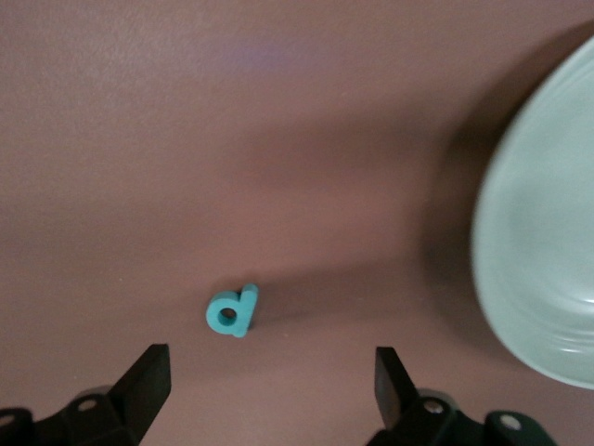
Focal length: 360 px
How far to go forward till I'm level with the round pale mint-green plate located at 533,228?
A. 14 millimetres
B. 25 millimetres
B. 25 millimetres
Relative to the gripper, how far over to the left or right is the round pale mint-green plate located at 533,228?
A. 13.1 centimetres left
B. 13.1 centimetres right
B. 13.1 centimetres right
